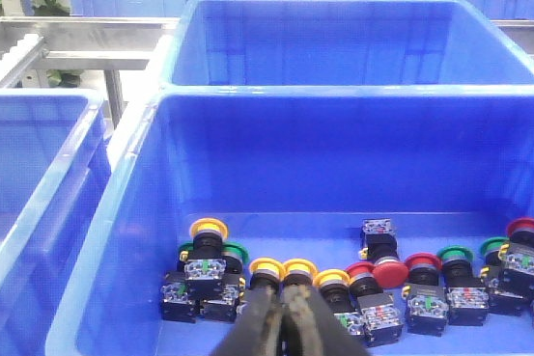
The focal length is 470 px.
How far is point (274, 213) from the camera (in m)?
0.58
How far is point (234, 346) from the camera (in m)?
0.09
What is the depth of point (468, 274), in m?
0.47
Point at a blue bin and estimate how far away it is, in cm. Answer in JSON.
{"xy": [108, 318], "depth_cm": 31.5}
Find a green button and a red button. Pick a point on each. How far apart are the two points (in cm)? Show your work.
Green button: at (233, 256), depth ≈ 48.2 cm
Red button: at (389, 274), depth ≈ 48.1 cm
Offset in the image plane ≈ 16.0 cm
Depth offset = 48.2 - 48.1 = 0.1 cm
Straight-line distance = sqrt(offset in the image plane^2 + depth offset^2) = sqrt(16.0^2 + 0.1^2) = 16.0 cm
